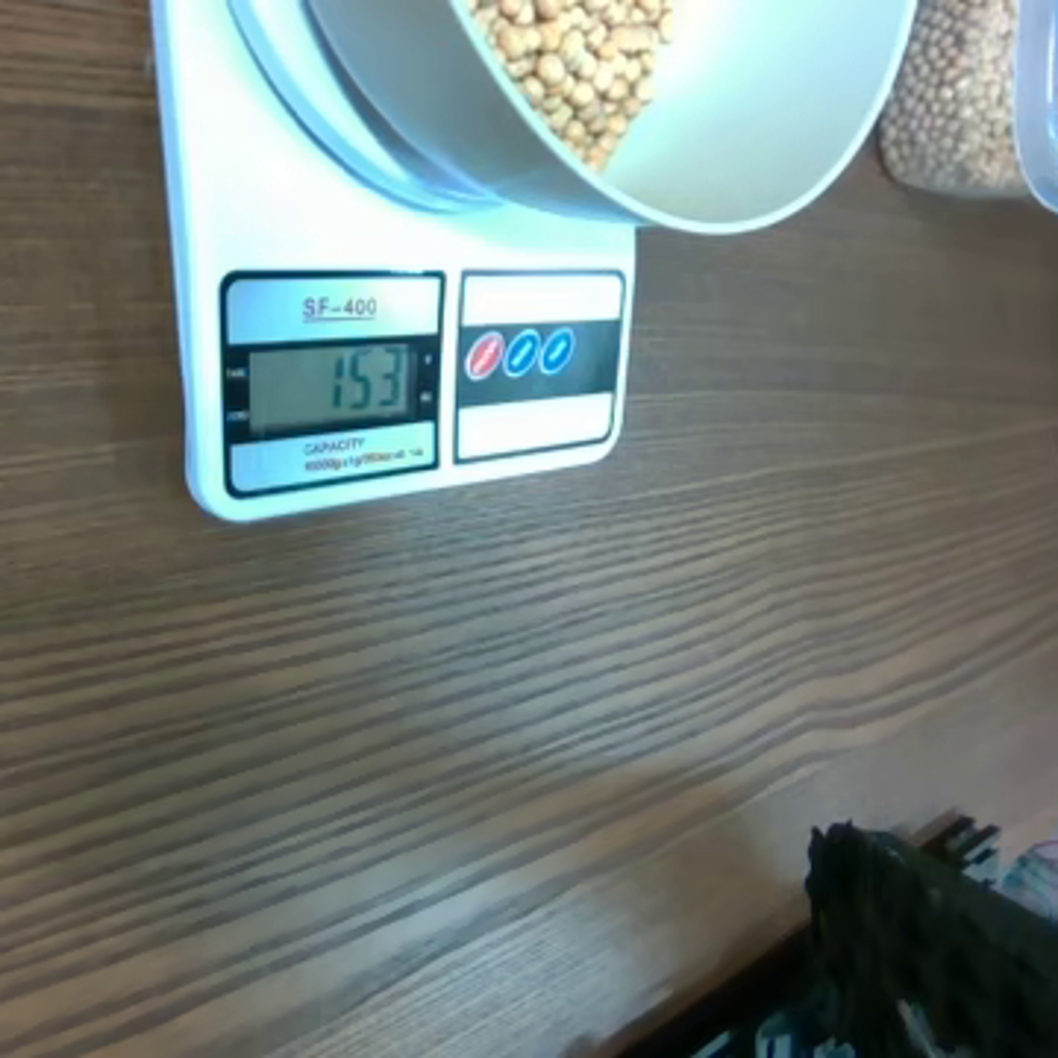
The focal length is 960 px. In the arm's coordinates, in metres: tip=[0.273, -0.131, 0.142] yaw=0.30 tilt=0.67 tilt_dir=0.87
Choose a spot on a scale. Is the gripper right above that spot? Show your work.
Scale: at (386, 377)
Spot straight below the gripper: (17, 609)
Error right in the image ≈ 0.092 m
Error up in the image ≈ 0.056 m
Image right, in the arm's axes = (cos(yaw), sin(yaw)) = (cos(0.30), sin(0.30)) = (0.955, 0.296)
Image up, in the arm's axes = (-sin(yaw), cos(yaw)) = (-0.296, 0.955)
Move = error right × image right + error up × image up = 0.092 × (0.955, 0.296) + 0.056 × (-0.296, 0.955) = (0.071, 0.081) m
Goal = tip + move = (0.273, -0.131) + (0.071, 0.081) = (0.344, -0.050) m
Distance to move = √(0.071² + 0.081²) = 0.108 m
Lined up (within 0.02 m)? 0.108 ≥ 0.02, so no
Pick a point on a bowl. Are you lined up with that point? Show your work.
Bowl: at (715, 180)
Spot straight below the gripper: (17, 609)
Error right in the image ≈ 0.143 m
Error up in the image ≈ 0.102 m
Image right, in the arm's axes = (cos(yaw), sin(yaw)) = (cos(0.30), sin(0.30)) = (0.955, 0.296)
Image up, in the arm's axes = (-sin(yaw), cos(yaw)) = (-0.296, 0.955)
Move = error right × image right + error up × image up = 0.143 × (0.955, 0.296) + 0.102 × (-0.296, 0.955) = (0.106, 0.140) m
Goal = tip + move = (0.273, -0.131) + (0.106, 0.140) = (0.379, 0.009) m
Distance to move = √(0.106² + 0.140²) = 0.176 m
Lined up (within 0.02 m)? 0.176 ≥ 0.02, so no
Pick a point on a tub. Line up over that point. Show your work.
Tub: at (1053, 119)
Spot straight below the gripper: (17, 609)
Error right in the image ≈ 0.351 m
Error up in the image ≈ 0.159 m
Image right, in the arm's axes = (cos(yaw), sin(yaw)) = (cos(0.30), sin(0.30)) = (0.955, 0.296)
Image up, in the arm's axes = (-sin(yaw), cos(yaw)) = (-0.296, 0.955)
Move = error right × image right + error up × image up = 0.351 × (0.955, 0.296) + 0.159 × (-0.296, 0.955) = (0.288, 0.256) m
Goal = tip + move = (0.273, -0.131) + (0.288, 0.256) = (0.561, 0.125) m
Distance to move = √(0.288² + 0.256²) = 0.385 m
Lined up before moving (within 0.02 m)? 0.385 ≥ 0.02, so no
